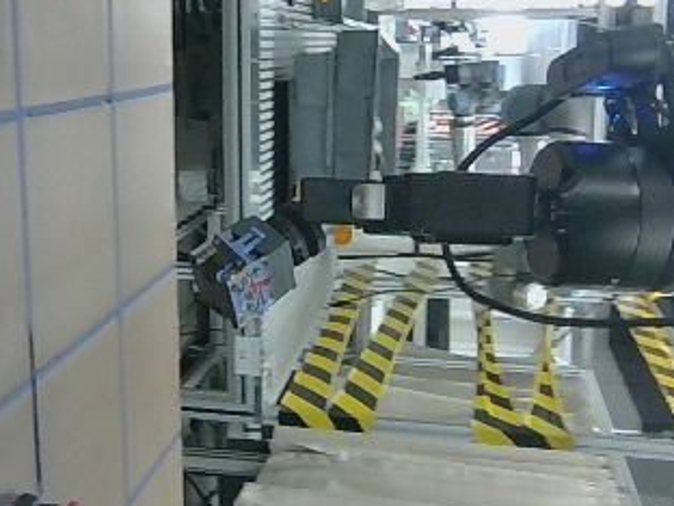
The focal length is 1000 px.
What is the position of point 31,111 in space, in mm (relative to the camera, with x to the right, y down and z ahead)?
(-271, -126, 868)

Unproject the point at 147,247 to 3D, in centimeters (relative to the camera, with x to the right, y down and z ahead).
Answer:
(-23.6, -0.7, 123.4)

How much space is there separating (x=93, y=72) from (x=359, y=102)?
106.8 cm

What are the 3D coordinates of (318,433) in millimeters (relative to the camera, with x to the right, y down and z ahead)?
(-39, 366, 2050)

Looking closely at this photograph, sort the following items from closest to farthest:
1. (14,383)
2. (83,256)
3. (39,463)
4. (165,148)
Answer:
(14,383) < (39,463) < (83,256) < (165,148)

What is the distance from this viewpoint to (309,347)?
2.50 m

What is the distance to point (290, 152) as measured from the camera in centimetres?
210.0

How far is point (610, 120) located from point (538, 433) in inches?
59.89

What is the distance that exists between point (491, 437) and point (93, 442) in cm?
110.2

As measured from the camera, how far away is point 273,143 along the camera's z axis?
6.708 ft

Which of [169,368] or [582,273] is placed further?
[169,368]

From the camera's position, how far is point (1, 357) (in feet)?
2.73

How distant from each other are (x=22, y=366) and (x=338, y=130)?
1.26 meters

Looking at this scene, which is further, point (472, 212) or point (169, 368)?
point (169, 368)

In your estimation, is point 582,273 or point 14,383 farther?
point 14,383

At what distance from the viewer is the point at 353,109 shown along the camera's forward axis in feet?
6.71

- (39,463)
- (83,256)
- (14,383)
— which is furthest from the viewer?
(83,256)

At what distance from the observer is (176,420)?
1402 millimetres

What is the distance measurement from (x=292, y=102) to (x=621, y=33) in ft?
5.16

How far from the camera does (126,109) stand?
113.2 cm

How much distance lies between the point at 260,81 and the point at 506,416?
83.0 centimetres

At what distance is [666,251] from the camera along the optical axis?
53.4 centimetres

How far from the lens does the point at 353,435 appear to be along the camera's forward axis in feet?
6.66
